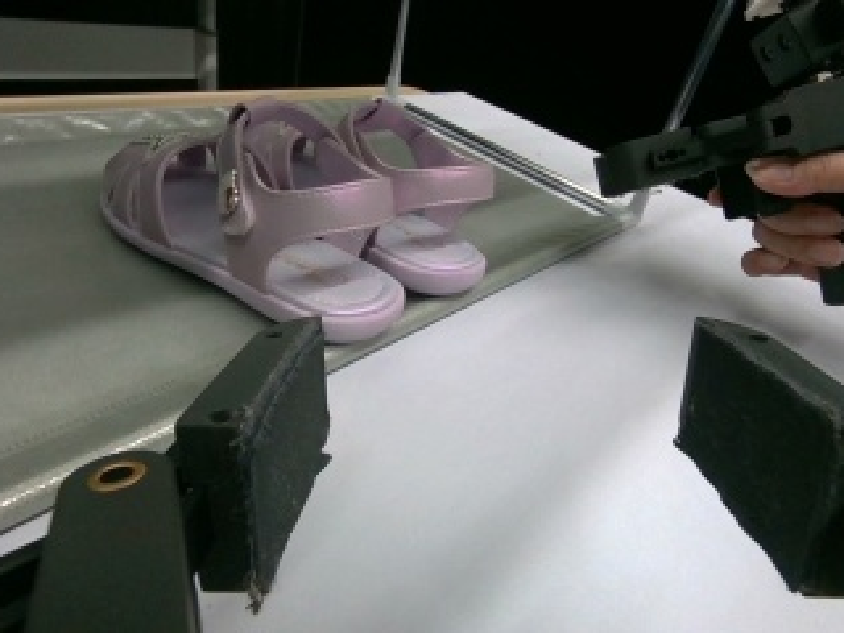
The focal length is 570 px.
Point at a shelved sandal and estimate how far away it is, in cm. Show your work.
Location: (193, 217)
Endpoints: (227, 289), (315, 121)
Apparent size = √((315 - 227)² + (289 - 121)²) = 190 px
Physical size ≈ 8.4 cm
Distance from the camera = focal length · physical size / apparent size = 570 · 8.4 / 190 = 25.2 cm
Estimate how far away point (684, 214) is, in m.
0.472
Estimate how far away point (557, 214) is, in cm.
40.5
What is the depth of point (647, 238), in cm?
41.6
